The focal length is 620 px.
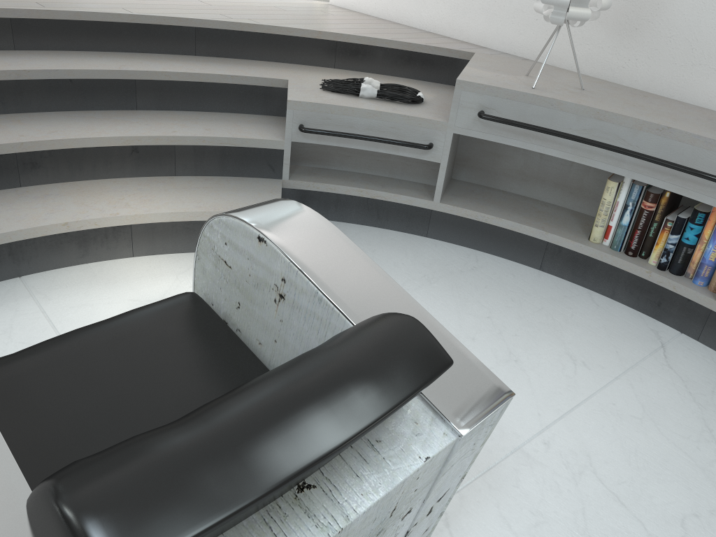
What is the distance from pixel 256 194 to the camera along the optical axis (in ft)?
8.21

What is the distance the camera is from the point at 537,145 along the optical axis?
7.86 ft

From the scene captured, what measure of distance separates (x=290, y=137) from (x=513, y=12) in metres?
1.33

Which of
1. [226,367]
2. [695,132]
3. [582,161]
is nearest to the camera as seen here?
[226,367]

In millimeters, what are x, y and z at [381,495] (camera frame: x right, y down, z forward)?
(31, 324, 819)

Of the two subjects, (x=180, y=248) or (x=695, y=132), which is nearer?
(x=695, y=132)

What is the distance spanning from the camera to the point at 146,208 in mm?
2274

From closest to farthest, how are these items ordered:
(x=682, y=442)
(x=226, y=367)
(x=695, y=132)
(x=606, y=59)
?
(x=226, y=367)
(x=682, y=442)
(x=695, y=132)
(x=606, y=59)

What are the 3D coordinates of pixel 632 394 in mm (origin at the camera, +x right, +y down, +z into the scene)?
(849, 448, 1918)

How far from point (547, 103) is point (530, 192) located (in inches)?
22.8

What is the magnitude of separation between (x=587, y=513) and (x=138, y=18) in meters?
2.69

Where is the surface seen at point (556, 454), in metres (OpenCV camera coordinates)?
(0.53, 0.55, 1.65)

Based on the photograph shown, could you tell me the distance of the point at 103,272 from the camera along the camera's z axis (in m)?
2.18

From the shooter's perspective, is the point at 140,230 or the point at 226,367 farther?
the point at 140,230

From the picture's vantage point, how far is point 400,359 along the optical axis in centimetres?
80

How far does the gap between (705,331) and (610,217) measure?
534 mm

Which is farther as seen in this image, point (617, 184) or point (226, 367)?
point (617, 184)

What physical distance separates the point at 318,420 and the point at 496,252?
6.79 feet

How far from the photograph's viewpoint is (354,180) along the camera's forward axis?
276cm

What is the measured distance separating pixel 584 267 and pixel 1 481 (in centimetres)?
221

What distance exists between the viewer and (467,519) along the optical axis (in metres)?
1.43

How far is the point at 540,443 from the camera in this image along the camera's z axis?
1681 millimetres

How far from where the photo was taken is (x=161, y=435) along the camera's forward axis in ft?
2.08
